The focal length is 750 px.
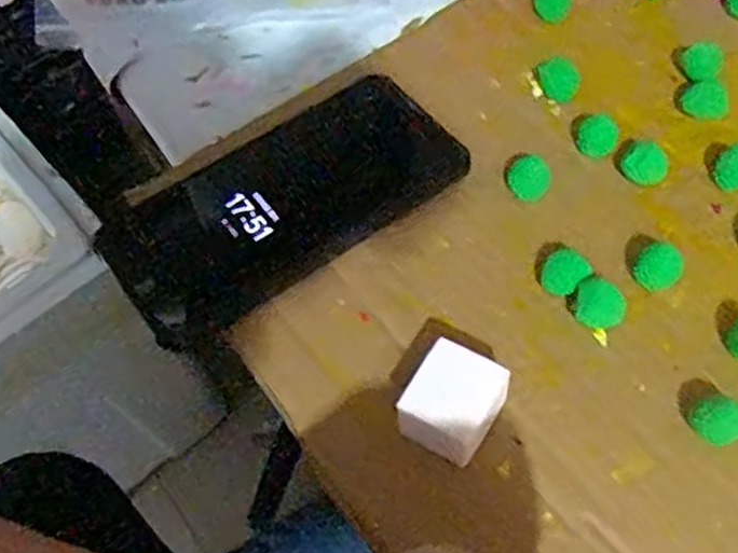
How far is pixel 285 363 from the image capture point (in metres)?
0.307

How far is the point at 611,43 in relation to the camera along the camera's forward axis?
15.49 inches

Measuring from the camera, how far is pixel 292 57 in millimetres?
418

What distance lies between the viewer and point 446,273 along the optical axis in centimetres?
32.8

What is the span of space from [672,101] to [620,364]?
5.95 inches

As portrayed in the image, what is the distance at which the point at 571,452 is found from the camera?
0.280 metres

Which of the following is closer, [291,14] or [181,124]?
[181,124]

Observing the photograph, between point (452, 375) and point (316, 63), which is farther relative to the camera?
point (316, 63)

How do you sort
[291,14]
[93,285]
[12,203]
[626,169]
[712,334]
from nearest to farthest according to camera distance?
[712,334] < [626,169] < [291,14] < [93,285] < [12,203]

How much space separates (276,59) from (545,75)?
0.146 metres

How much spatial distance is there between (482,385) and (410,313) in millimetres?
59

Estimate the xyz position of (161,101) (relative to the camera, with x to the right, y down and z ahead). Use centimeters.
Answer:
(-10.9, -9.2, 40.9)

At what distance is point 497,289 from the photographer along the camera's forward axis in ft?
1.055

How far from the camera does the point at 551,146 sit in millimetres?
364

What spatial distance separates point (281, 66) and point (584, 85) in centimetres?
16.2

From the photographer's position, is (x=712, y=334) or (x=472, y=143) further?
(x=472, y=143)

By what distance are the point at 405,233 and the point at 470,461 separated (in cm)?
11.0

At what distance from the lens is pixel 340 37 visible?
41.9 centimetres

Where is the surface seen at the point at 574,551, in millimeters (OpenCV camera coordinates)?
(74, 99, 261)

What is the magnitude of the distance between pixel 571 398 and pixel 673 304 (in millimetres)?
64

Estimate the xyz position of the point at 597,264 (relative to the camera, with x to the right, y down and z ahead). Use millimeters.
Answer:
(101, -5, 325)

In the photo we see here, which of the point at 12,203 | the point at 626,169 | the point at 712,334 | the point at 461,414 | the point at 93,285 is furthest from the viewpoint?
the point at 12,203

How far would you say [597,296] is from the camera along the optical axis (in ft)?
0.998
